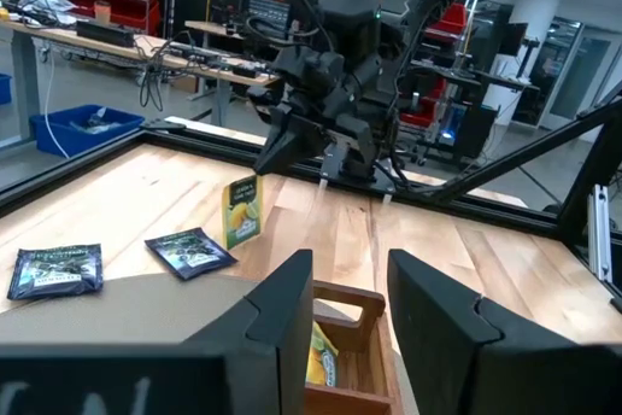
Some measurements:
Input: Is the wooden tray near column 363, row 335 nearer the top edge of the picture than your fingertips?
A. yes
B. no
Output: B.
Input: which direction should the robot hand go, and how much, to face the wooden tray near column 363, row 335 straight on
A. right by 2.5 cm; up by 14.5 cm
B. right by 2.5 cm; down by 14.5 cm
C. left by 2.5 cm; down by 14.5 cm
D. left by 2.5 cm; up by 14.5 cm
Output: B.
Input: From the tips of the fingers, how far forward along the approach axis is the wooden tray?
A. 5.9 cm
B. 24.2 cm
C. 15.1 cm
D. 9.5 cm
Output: C.
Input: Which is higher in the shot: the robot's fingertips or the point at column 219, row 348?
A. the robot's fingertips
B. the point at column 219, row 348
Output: A.
